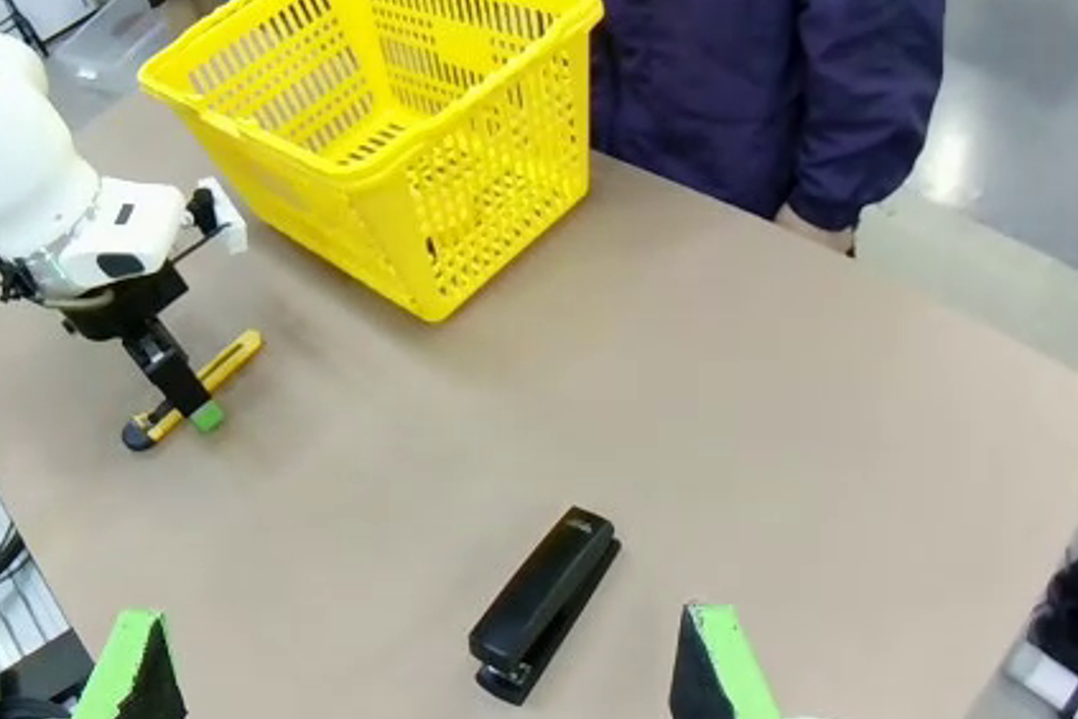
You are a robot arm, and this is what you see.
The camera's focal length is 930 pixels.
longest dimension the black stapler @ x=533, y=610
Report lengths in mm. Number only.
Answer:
118
